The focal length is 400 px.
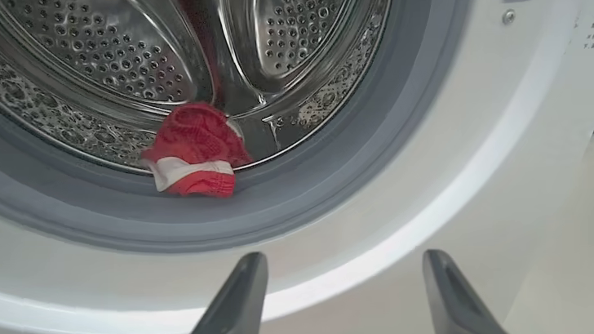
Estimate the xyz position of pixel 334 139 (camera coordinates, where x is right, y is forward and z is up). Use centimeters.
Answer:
(2.8, 29.5, 1.9)

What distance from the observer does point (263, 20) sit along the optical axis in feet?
1.711

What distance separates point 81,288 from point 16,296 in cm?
3.8

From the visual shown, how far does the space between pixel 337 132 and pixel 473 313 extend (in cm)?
23.3

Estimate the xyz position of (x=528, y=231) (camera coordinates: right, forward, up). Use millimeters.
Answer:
(212, 343, -60)

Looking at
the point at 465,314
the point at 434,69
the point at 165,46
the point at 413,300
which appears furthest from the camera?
the point at 165,46

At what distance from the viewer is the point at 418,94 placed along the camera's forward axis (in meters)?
0.247

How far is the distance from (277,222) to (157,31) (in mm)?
360

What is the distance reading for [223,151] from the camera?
332 millimetres

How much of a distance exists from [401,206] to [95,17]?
0.426 meters

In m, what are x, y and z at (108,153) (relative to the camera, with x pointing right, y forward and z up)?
(-0.143, 0.320, 0.008)

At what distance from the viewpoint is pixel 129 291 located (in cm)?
29.9

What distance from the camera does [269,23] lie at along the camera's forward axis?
20.64 inches

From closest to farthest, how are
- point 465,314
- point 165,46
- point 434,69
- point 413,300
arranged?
point 465,314
point 434,69
point 413,300
point 165,46

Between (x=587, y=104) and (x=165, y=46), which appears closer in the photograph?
(x=587, y=104)

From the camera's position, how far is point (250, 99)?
22.28 inches

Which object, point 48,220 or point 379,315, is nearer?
point 48,220

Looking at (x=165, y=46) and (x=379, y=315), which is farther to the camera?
(x=165, y=46)

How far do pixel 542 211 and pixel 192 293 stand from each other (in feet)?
0.997

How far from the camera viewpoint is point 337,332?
36.9 centimetres

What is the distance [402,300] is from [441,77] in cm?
21.6

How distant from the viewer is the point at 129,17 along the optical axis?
51.6 centimetres

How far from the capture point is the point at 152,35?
1.744ft
